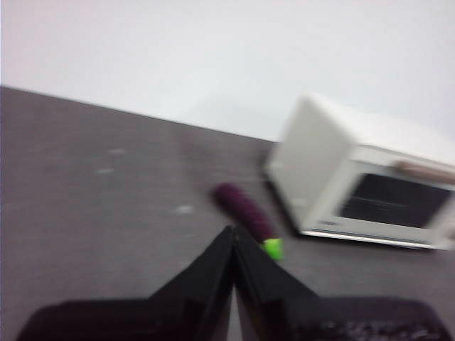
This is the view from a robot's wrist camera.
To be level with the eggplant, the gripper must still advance 34.9 cm.
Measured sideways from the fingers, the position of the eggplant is 2.0 cm right.
